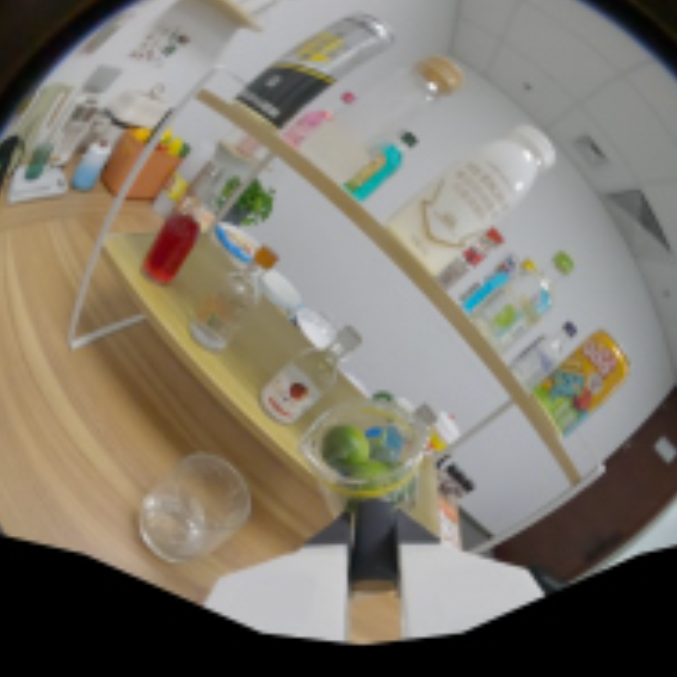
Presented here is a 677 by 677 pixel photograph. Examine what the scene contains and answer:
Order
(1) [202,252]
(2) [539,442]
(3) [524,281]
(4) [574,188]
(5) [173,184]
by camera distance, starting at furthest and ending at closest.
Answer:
(2) [539,442]
(4) [574,188]
(5) [173,184]
(1) [202,252]
(3) [524,281]

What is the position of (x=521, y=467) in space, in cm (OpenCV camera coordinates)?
(151.6, 105.9, 212.7)

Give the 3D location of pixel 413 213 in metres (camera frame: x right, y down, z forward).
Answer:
(0.048, -0.084, 0.191)

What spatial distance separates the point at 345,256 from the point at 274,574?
2.019 m

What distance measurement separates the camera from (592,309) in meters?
1.708

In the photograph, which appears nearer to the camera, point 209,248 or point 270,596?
point 270,596

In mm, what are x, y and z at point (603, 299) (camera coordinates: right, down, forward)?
(1924, -345, 1664)

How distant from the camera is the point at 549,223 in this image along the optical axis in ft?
5.393

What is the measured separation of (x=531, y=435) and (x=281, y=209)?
2516 mm

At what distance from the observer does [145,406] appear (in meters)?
0.328

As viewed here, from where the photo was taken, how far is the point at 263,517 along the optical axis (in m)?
0.338

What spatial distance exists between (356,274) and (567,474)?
1.897 meters

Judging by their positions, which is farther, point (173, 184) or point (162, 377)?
point (173, 184)

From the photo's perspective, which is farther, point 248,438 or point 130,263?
point 248,438

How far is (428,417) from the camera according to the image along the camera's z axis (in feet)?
0.774

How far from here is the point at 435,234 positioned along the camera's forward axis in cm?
18.7

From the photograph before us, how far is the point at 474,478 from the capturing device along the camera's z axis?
223.0 centimetres

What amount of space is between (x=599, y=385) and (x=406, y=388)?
200.4 cm

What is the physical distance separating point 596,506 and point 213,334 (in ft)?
10.008

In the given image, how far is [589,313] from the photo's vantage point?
5.648ft

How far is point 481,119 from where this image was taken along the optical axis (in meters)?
1.546

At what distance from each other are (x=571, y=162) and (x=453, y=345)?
168.3 cm

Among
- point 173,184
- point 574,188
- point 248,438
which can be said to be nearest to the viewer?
point 248,438
